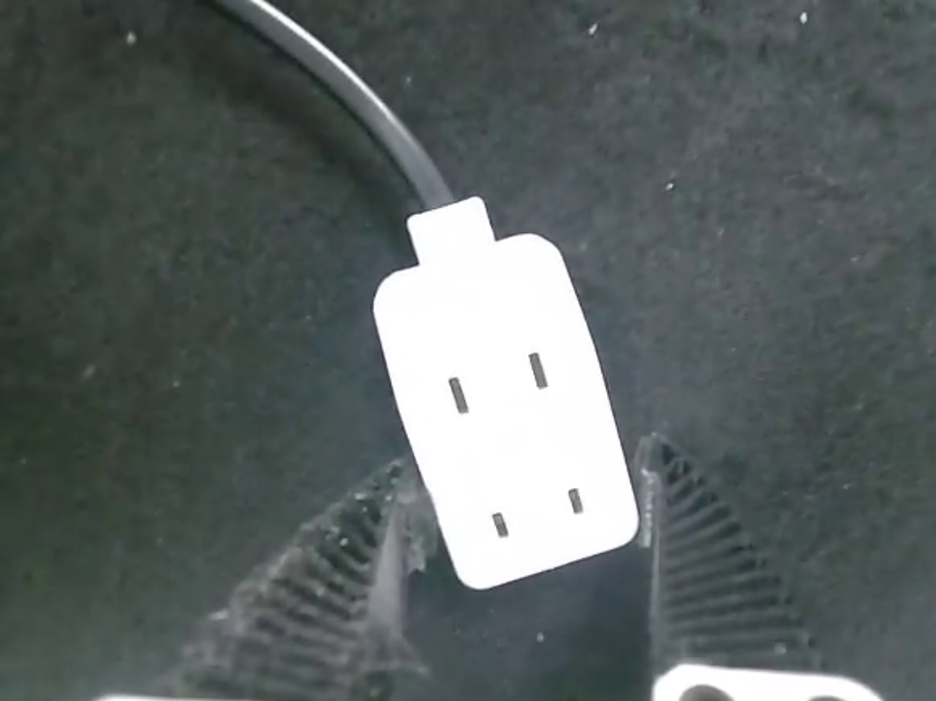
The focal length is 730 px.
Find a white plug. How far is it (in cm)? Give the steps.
Pixel: (488, 347)
Opposite edges: (442, 208), (556, 566)
Size in the image = √((556 − 442)² + (566 − 208)²) = 376 px
Physical size ≈ 5.7 cm
Depth = focal length × physical size / size in the image = 730 × 5.7 / 376 = 11.1 cm
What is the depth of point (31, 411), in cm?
11.9
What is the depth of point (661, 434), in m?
0.135
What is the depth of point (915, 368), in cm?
14.1
